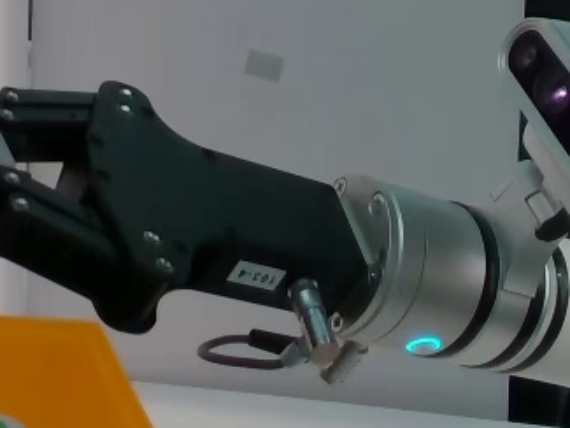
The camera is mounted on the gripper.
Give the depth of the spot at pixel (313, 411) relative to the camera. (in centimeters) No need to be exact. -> around 83 cm
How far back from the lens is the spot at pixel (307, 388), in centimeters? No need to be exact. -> around 88 cm
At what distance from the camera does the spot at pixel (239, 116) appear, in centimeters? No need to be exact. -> around 87 cm
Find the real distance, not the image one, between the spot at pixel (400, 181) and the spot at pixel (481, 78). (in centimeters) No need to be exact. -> around 10 cm
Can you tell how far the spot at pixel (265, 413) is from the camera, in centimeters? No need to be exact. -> around 82 cm
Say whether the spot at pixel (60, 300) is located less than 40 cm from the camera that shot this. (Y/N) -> N
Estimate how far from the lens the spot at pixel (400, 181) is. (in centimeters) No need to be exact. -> around 85 cm
